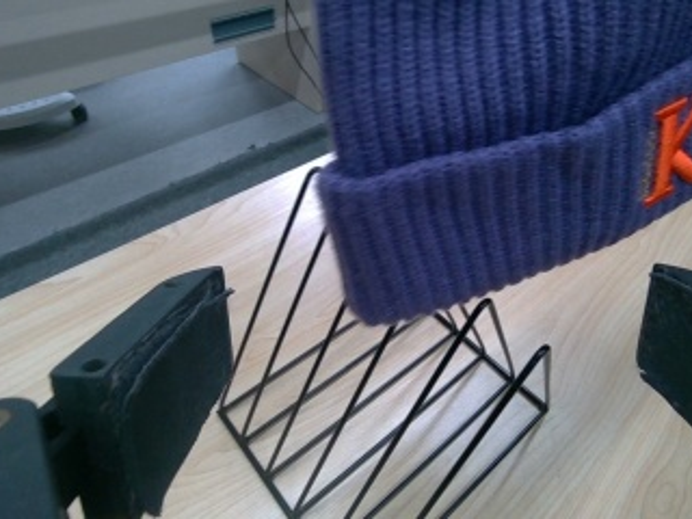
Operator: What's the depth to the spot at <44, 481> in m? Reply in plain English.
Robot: 0.047m from the camera.
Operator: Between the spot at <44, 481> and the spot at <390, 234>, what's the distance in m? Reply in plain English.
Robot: My estimate is 0.106m.
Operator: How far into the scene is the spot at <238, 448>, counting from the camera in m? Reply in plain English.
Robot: About 0.333m.
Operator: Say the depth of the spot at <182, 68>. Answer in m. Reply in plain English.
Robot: It's roughly 2.007m from the lens.
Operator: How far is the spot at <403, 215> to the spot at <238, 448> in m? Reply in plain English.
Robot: I'd say 0.260m.
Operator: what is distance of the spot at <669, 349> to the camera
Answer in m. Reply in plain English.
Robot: Maybe 0.075m.
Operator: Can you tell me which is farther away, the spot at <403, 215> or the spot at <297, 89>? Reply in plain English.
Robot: That would be the spot at <297, 89>.
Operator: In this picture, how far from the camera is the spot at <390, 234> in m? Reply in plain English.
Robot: The spot at <390, 234> sits about 0.140m away.
